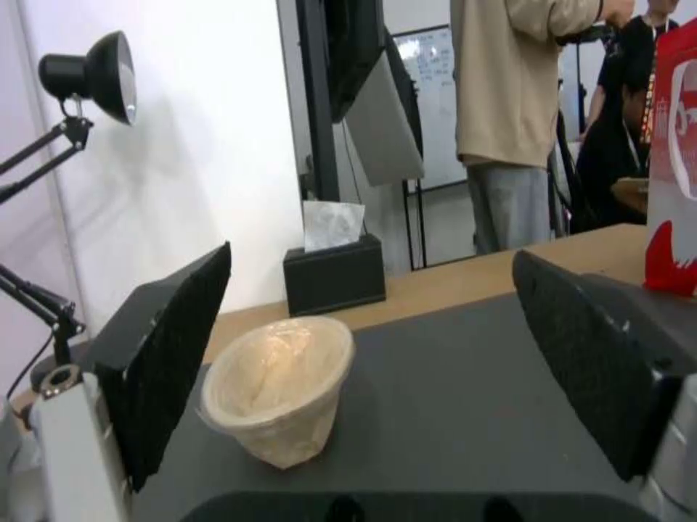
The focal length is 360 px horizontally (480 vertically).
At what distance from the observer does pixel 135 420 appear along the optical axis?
0.077 metres

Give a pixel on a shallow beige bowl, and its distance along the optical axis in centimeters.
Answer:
(279,387), 40.9 centimeters

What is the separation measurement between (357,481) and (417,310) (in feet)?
1.173

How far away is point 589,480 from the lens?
0.283 metres

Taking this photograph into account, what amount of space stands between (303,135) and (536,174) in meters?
2.025

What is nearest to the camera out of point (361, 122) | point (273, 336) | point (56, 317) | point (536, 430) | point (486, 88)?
point (536, 430)

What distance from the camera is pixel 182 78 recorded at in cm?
78.9

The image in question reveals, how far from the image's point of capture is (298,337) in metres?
0.453

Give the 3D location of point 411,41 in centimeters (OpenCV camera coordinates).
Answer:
(49.1, -127.1, 269.1)

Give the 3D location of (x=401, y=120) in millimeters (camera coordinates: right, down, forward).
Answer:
(277, -539, 1786)

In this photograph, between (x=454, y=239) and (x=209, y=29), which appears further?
(x=454, y=239)

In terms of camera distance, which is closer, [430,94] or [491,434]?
[491,434]

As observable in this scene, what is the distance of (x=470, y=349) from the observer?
49.0 cm

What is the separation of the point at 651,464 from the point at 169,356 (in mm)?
114

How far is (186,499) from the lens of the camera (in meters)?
0.335

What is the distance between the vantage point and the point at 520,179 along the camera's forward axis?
1.257 m

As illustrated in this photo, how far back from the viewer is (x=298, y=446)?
322 mm

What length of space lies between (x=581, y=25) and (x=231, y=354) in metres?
1.217
